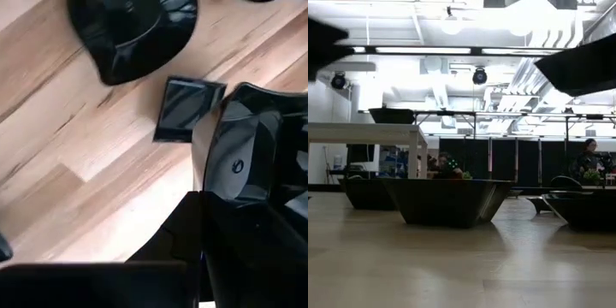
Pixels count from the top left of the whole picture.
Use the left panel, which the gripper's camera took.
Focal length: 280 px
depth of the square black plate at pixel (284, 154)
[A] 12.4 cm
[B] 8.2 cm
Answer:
A
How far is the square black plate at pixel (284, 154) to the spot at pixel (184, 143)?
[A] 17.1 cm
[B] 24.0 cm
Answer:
A
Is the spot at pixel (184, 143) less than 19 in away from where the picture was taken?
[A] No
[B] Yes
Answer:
B
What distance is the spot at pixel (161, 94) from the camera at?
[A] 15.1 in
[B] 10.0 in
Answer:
B
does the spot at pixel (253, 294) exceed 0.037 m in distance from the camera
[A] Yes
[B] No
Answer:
A
